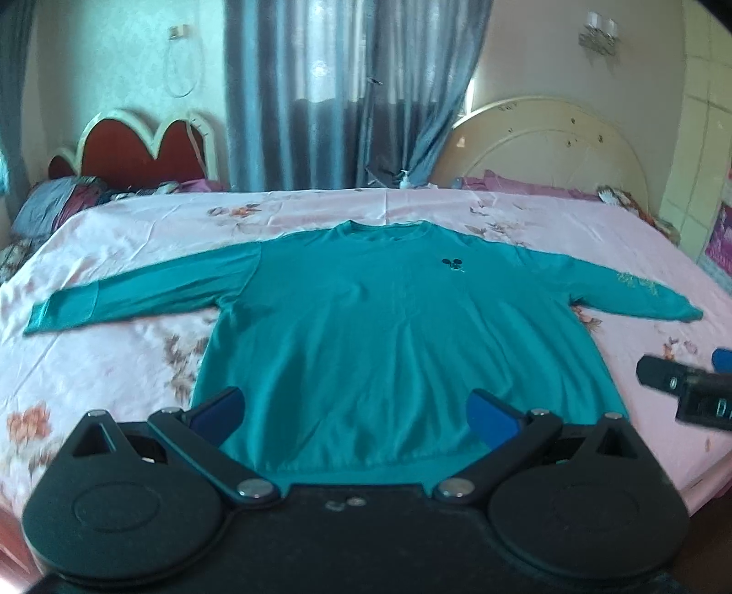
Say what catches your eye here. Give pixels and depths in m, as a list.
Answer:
- green sweater (367, 339): 0.394 m
- bed (115, 237): 0.595 m

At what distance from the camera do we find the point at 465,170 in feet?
5.800

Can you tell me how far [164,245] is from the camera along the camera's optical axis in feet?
1.900

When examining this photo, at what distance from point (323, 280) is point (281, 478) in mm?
303

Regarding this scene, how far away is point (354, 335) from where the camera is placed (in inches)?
15.73

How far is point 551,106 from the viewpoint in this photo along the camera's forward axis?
4.931 feet

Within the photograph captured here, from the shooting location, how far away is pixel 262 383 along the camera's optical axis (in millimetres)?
332

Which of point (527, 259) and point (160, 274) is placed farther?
point (527, 259)

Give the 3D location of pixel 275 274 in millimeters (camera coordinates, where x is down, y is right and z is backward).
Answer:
(-53, -124, -500)

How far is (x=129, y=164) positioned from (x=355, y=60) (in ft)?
4.677

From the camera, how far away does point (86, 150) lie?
1.450 metres

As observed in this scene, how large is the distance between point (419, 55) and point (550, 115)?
0.851 m

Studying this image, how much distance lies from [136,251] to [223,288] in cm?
27.4

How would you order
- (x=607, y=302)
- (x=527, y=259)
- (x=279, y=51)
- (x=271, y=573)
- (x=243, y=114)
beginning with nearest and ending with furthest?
(x=271, y=573) < (x=607, y=302) < (x=527, y=259) < (x=279, y=51) < (x=243, y=114)

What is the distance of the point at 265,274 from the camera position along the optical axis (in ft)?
1.647

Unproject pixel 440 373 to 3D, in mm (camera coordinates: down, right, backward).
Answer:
(67, 87, -348)

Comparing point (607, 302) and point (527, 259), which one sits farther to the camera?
point (527, 259)

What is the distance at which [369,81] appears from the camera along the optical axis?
4.675 ft
